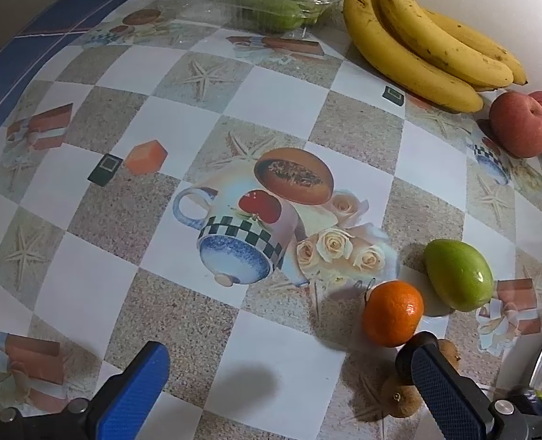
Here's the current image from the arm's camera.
Give an estimate of the distance between the surface at column 474, row 49 and the surface at column 412, row 51. Use inches. Digits only. 3.1
Find the depth of the surface at column 485, row 292. Use inches. Digits only. 5.5
Is the surface at column 412, row 51 less than 5 inches out from the lens? Write 1 for yes and 0 for no. 0
How far away does the surface at column 166, row 303 sit from the point where this was shot? Use inches. Digits only. 6.2
